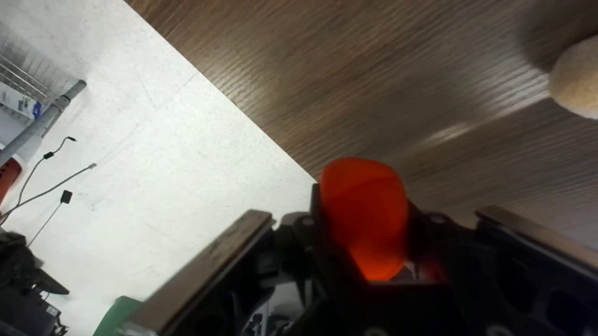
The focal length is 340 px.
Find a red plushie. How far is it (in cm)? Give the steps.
Pixel: (365, 195)
Edges: (327, 219), (408, 219)
Apparent span = 408 − 327 = 81 px
Physical span ≈ 3.3 cm
Distance = focal length × physical span ÷ apparent span = 340 × 3.3 ÷ 81 = 13.9 cm
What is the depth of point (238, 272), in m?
0.102
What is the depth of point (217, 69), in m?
0.193
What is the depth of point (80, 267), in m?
2.027
